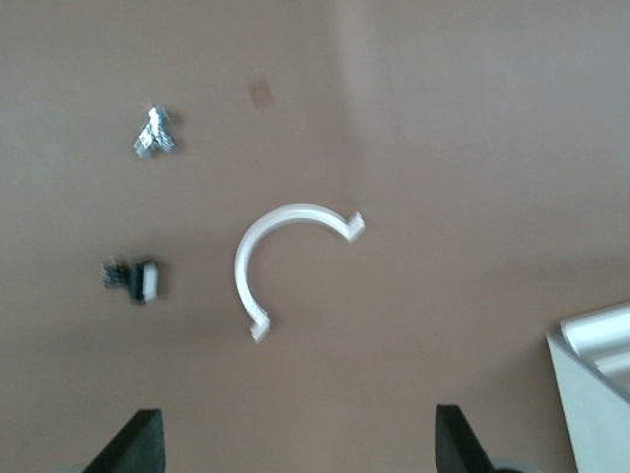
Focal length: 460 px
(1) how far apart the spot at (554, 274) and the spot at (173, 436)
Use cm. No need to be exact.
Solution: It comes to 54 cm.
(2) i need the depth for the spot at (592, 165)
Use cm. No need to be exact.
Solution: About 55 cm.
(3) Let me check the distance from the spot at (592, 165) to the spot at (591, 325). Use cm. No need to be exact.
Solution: Looks like 20 cm.
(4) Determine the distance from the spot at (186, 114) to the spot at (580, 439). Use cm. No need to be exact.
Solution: It comes to 63 cm.
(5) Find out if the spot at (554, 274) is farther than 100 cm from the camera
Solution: No
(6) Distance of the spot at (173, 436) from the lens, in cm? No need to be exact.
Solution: 62 cm or so.
